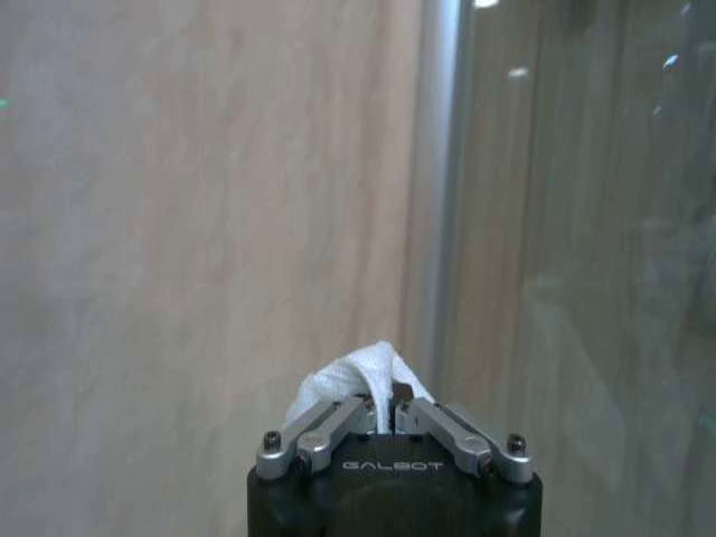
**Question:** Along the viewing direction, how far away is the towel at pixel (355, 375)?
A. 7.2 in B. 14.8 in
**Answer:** A.

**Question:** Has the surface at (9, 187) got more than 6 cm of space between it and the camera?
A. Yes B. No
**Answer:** A.

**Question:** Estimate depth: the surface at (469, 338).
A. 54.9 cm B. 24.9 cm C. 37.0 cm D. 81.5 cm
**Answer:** C.

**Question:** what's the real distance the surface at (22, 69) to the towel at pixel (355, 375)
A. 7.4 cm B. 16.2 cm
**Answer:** B.

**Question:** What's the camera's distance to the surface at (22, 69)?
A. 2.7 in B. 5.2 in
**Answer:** B.

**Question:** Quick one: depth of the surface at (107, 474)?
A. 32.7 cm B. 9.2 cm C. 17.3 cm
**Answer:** C.

